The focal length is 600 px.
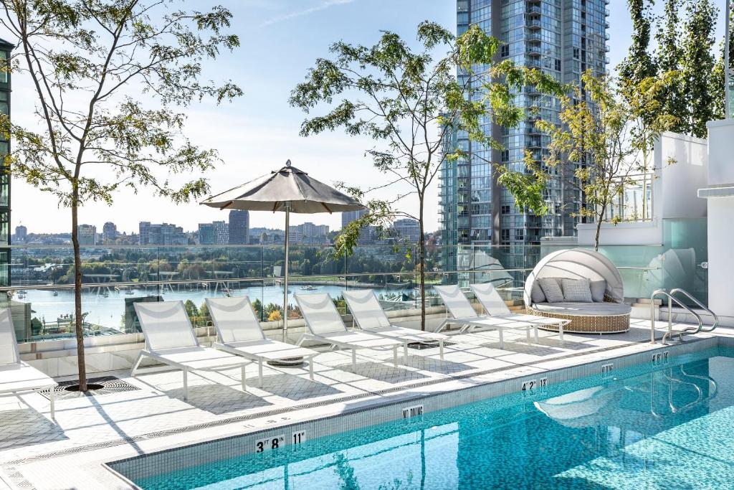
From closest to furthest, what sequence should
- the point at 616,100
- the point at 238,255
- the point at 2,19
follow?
the point at 2,19 → the point at 238,255 → the point at 616,100

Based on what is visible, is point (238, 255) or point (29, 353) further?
point (238, 255)

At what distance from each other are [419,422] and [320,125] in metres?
4.99

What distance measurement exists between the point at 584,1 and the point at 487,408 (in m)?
50.6

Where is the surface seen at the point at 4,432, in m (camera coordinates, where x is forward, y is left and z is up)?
(5.05, 3.04, -1.57)

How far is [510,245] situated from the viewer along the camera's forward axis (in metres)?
12.9

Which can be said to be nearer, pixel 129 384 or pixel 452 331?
pixel 129 384

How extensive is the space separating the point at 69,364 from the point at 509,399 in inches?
202

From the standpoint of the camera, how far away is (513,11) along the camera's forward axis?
151ft

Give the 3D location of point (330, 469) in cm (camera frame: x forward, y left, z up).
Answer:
(483, 29, -180)

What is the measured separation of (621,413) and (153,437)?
465 centimetres

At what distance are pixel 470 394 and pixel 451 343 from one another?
309 cm

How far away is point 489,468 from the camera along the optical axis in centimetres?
490

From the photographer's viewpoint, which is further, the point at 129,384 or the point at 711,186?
the point at 711,186

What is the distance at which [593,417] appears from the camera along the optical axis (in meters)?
6.22

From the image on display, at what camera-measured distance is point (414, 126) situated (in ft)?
30.6

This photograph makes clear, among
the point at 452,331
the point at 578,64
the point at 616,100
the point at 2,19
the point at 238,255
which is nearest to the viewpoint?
the point at 2,19

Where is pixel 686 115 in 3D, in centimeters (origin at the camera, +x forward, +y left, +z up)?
(2064, -1096, 445)

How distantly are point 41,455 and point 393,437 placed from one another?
2851 mm

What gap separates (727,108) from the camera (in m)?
11.9

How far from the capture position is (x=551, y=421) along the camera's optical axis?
6.08 metres

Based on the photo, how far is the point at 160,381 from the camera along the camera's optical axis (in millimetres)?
6895

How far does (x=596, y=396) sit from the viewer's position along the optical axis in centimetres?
700
